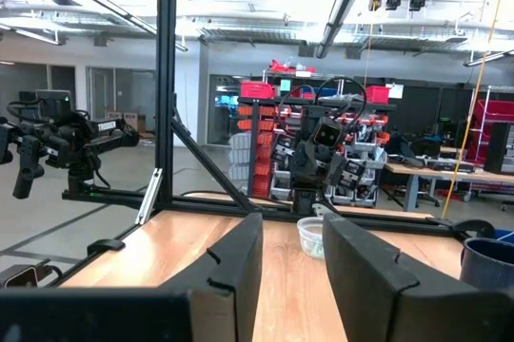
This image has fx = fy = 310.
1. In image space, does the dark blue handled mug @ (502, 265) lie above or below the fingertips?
Below
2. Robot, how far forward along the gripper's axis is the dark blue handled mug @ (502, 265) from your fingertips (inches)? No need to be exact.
About 10 inches
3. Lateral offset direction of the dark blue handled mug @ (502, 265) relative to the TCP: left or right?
Right
